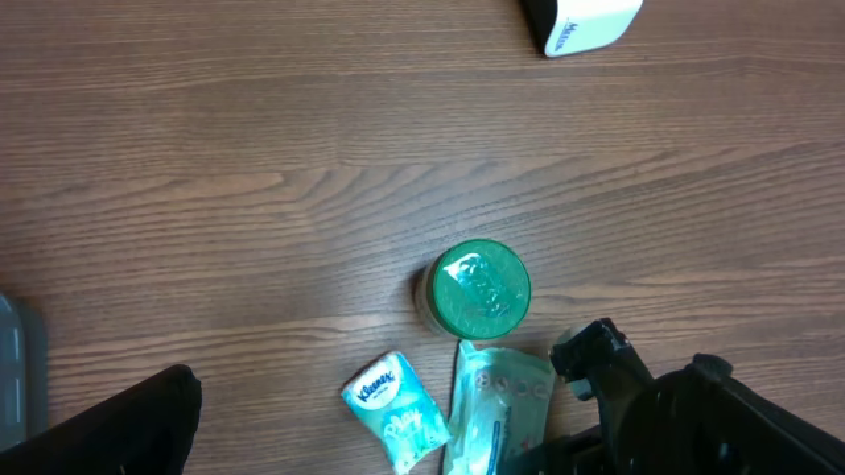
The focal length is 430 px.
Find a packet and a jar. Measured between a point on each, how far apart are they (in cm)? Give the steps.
Packet: pixel (388, 400), depth ~ 30.2 cm
Jar: pixel (473, 288), depth ~ 27.1 cm
Gap across the image ~ 10.0 cm
Depth gap = 30.2 - 27.1 = 3.1 cm
Straight-line distance = sqrt(gap across the image**2 + depth gap**2) = sqrt(10.0**2 + 3.1**2) = 10.5 cm
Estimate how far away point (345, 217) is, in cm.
35.6
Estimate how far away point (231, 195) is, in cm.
34.5
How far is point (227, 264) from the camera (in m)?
0.334
